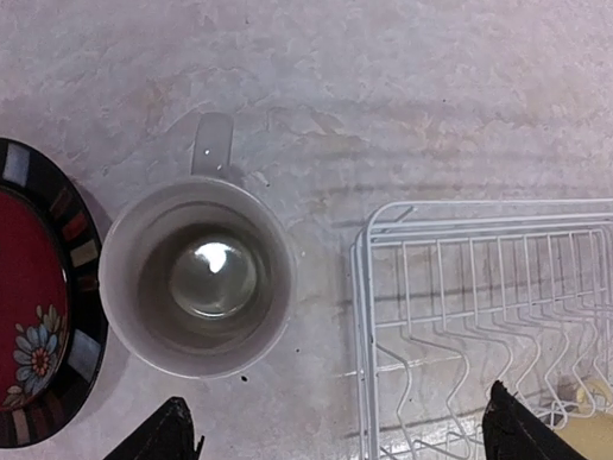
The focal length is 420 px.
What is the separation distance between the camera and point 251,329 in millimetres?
228

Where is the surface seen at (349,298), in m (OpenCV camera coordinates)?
(0.034, 0.055, 0.333)

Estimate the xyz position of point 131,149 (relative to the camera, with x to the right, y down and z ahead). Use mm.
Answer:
(-143, -64, 318)

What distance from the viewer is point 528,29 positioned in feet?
1.308

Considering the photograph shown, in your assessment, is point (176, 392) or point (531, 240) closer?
point (176, 392)

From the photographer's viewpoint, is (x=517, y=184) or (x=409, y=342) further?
(x=517, y=184)

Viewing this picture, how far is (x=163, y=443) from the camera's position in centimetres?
8.1

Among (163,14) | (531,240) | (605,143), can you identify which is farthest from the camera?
(605,143)

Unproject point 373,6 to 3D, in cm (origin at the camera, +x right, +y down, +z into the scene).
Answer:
(6.4, -21.8, 36.7)

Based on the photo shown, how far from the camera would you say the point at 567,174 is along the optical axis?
38.2cm

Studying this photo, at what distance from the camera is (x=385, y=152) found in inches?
13.82

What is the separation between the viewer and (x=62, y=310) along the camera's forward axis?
0.793 feet

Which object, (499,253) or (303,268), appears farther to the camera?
(499,253)

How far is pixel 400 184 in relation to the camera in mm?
350

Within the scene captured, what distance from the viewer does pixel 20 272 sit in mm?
246

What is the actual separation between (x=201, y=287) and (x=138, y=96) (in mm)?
167

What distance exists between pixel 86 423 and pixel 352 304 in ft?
0.800

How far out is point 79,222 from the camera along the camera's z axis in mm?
248

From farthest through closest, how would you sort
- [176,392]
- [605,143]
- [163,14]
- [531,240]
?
[605,143]
[531,240]
[163,14]
[176,392]

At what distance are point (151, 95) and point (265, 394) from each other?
26.0 cm

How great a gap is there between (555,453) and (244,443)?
0.967 ft

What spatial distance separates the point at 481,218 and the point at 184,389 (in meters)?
0.293

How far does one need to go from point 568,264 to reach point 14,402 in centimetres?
49.7
